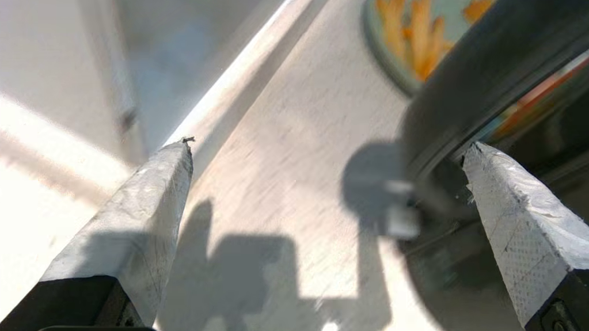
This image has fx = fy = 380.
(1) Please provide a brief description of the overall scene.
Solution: Two gripper fingers with pale, textured coverings reach over a light surface in strong sunlight, which casts dark shadows. A dark, glossy object with a curved part stands on the right, and part of a dish holding food pieces is visible near the top.
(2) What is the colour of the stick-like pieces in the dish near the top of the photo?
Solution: Orange
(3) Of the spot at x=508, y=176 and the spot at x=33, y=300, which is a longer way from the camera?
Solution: The spot at x=508, y=176.
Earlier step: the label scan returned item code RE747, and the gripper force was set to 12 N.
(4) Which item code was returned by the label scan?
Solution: RE747
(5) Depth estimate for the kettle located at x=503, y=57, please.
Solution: Approx. 111 mm.
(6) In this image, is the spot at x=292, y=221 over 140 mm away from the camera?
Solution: Yes.
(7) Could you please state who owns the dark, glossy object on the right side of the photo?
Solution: I cannot tell who owns it, as the photo does not show ownership.
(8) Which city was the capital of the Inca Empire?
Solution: The capital of the Inca Empire was Cusco.
